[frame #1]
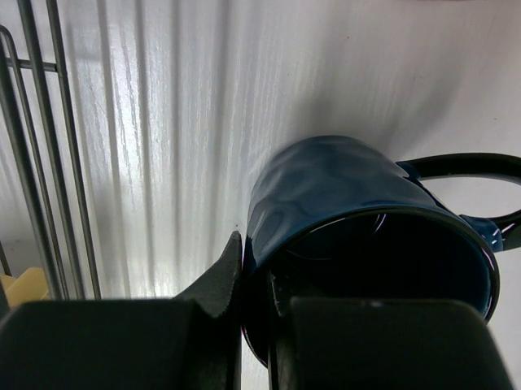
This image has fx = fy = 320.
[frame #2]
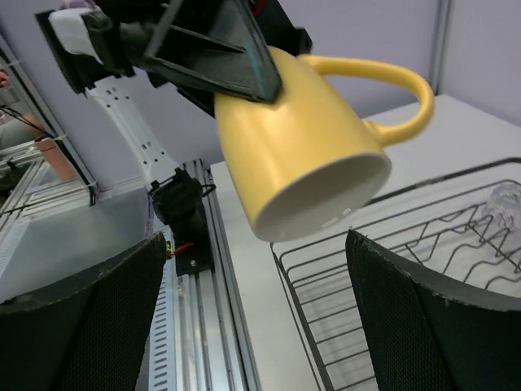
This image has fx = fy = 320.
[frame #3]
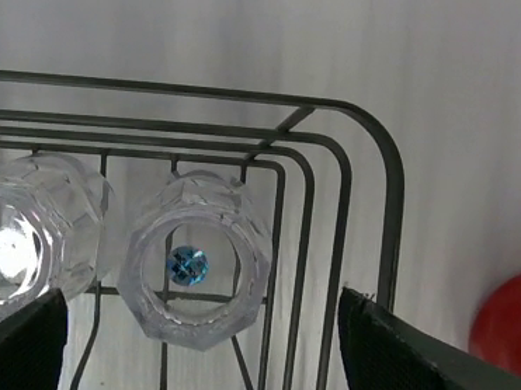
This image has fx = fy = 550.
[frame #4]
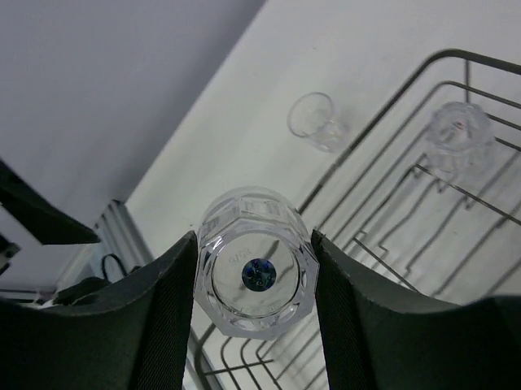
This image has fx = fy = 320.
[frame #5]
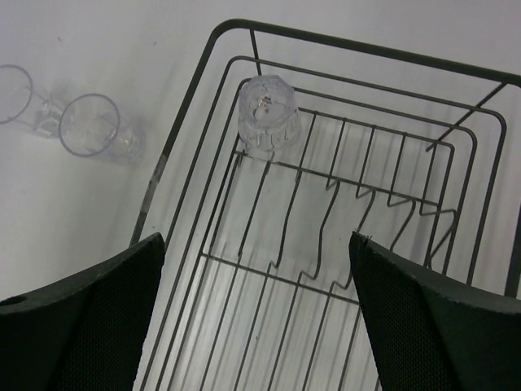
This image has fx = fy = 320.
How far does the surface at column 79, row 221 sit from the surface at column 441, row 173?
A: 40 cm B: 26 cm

A

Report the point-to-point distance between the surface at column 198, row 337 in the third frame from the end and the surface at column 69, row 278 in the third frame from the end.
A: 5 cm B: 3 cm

A

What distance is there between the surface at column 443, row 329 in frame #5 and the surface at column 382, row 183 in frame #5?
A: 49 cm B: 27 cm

B

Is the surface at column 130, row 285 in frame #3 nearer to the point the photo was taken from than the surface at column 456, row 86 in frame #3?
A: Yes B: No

A

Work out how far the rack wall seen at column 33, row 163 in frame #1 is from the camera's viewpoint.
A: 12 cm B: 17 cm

B

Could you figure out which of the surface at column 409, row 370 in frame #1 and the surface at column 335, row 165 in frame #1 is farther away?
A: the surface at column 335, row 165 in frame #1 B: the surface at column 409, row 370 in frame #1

A

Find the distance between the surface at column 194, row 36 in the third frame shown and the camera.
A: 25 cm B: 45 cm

A

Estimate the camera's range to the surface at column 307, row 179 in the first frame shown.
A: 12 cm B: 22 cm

A

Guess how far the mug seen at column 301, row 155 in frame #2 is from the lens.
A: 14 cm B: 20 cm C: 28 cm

A

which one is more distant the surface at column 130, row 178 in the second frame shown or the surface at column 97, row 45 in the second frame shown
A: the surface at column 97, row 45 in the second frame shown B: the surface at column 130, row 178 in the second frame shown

B

